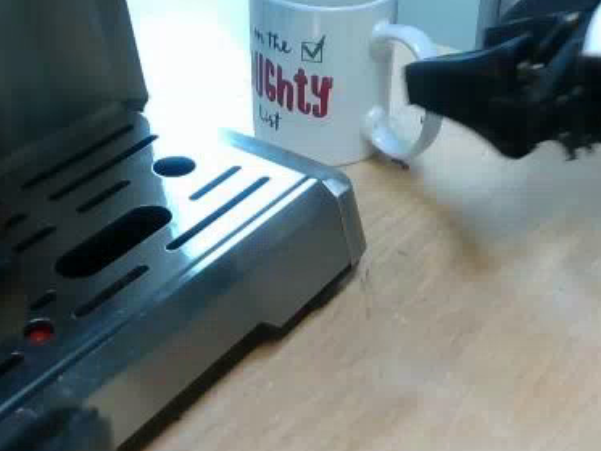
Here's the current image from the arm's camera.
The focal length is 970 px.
Q1. Tell me the distance between the camera and the surface at 588,16. Answer in cm.
A1. about 43.0 cm

Q2. Which of the surface at 240,34 and the drip tray near 179,223 is at the greater distance from the camera?
A2. the surface at 240,34

Q3. Work out how far the surface at 121,50 is from the camera's viewpoint. Answer in cm.
A3. about 47.5 cm

Q4. I want the depth gap: how far behind the surface at 91,429 is the surface at 337,372 (cm)?
A4. about 29.7 cm

Q5. Camera-to-surface at 237,377 range (cm)?
A5. about 40.6 cm

Q6. Find the depth of the surface at 522,73. Answer in cm.
A6. about 43.7 cm

